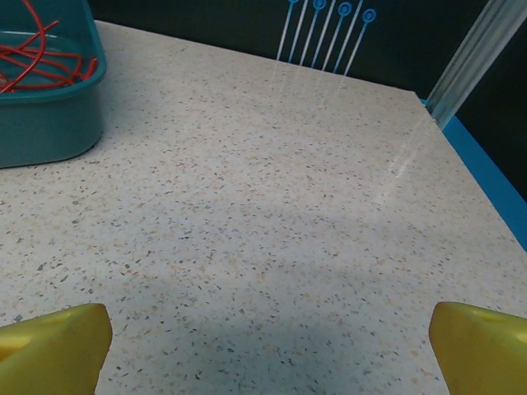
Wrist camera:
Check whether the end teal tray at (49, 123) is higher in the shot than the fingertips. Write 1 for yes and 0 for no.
1
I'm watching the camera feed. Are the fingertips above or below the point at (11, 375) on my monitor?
above
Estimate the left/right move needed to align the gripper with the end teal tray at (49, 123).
left by 14.5 centimeters
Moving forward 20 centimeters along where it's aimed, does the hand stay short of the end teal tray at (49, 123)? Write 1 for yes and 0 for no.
0
